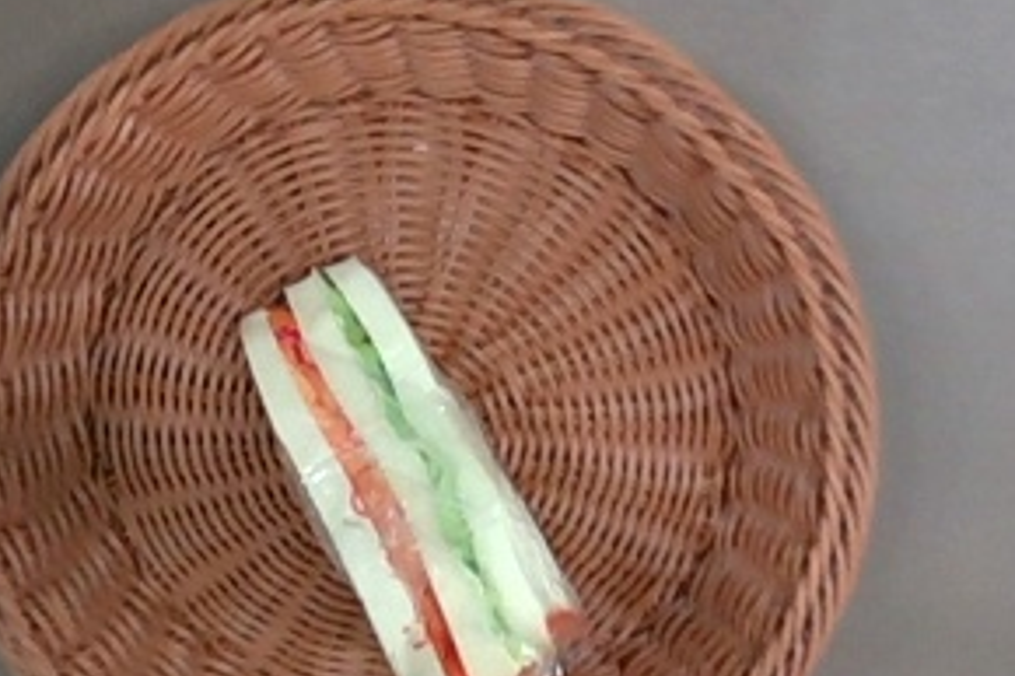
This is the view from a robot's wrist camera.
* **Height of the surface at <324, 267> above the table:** 0.02 m
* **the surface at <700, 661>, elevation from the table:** 0.04 m
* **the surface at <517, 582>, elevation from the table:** 0.11 m
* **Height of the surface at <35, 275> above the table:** 0.04 m
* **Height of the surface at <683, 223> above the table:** 0.02 m
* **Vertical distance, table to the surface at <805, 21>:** 0.00 m
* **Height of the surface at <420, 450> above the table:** 0.08 m
